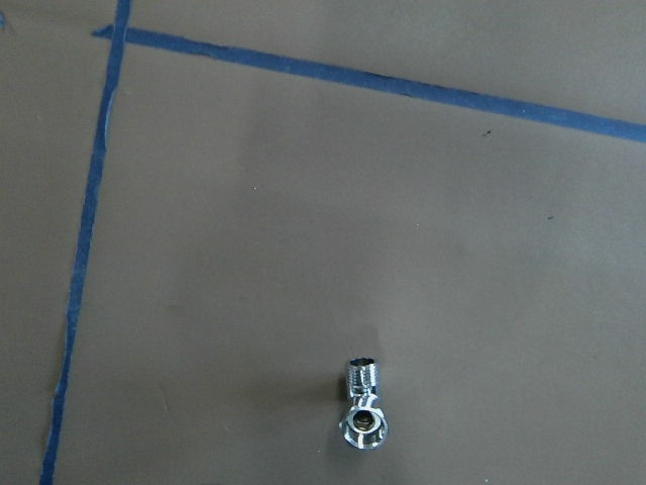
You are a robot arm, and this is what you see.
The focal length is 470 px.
Tell me how far into the scene point (x=73, y=415) sits, measured from the camera. Answer: ~32.7 cm
Looking at this photo, what's the depth of point (x=359, y=269)? Answer: ~30.1 cm
Estimate the true distance between point (x=359, y=269) and point (x=73, y=415). Answer: ~22.7 cm
Is point (x=179, y=175) less than 20 cm from the camera? Reply YES or NO. Answer: NO
What's the camera depth reading for point (x=612, y=82)? Answer: ~27.8 cm
camera to point (x=214, y=90) distance pls Answer: ~29.8 cm
